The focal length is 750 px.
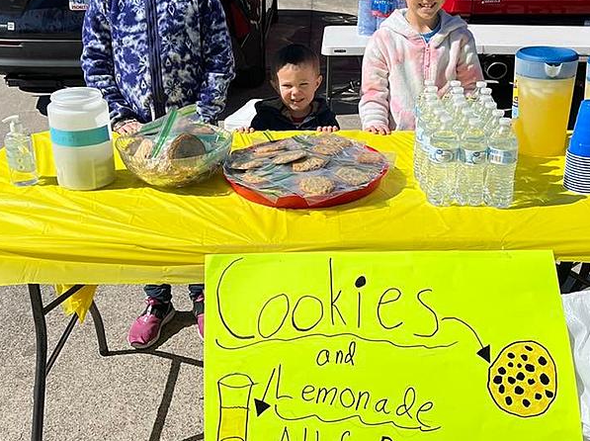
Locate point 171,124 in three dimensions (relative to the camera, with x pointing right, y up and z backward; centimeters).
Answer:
(-36, 28, -218)

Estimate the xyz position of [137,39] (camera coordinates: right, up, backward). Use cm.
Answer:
(-58, 67, -274)

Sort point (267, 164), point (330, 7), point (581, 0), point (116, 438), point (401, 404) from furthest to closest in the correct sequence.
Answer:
1. point (330, 7)
2. point (581, 0)
3. point (116, 438)
4. point (267, 164)
5. point (401, 404)

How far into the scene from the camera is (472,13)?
4702mm

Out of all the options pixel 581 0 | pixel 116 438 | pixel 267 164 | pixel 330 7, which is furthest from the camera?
pixel 330 7

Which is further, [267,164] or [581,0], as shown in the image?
[581,0]

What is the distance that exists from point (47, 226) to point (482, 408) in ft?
3.77

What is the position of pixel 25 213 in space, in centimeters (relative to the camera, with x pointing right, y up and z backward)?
(-70, 2, -198)

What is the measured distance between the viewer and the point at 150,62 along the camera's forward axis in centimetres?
277

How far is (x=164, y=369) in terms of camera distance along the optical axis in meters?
2.96

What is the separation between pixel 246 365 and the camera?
1.78 m

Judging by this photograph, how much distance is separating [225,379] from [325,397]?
0.24 metres

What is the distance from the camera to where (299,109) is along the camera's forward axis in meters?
2.90

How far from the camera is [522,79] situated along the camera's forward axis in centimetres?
222

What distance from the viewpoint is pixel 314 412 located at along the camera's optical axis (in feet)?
5.78

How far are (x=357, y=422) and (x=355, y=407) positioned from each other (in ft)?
0.11

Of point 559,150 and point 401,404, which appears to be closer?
point 401,404

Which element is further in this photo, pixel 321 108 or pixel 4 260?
pixel 321 108

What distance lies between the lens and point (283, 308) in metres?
1.80

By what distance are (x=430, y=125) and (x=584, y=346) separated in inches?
27.5

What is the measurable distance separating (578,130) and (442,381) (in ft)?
2.63

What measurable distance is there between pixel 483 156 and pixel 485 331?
445 millimetres

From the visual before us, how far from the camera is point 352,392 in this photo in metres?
1.76
